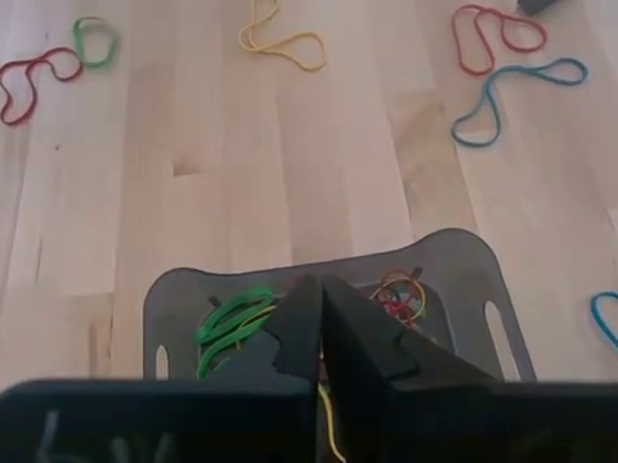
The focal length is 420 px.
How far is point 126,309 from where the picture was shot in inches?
11.95

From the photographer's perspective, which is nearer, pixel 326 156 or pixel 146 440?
pixel 146 440

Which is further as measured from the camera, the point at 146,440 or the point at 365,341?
the point at 365,341

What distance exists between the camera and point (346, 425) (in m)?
0.082

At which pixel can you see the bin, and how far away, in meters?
[465, 263], 0.249 meters

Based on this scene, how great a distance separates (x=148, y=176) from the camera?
1.130 feet

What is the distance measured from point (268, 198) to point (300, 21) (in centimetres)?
19.2

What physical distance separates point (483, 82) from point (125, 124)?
317 mm

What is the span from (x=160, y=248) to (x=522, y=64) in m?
0.344

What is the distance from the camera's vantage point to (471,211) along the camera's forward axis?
0.326m

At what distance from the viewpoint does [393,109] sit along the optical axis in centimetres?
36.1

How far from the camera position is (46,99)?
1.244ft

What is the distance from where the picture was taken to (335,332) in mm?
87

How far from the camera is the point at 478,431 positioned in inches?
1.62

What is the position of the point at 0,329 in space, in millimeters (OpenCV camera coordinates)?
(-240, 77, 300)

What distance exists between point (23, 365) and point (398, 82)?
379 millimetres

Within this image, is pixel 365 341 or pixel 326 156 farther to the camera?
pixel 326 156

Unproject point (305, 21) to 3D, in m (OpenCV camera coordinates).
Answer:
(-0.004, -0.204, 0.401)
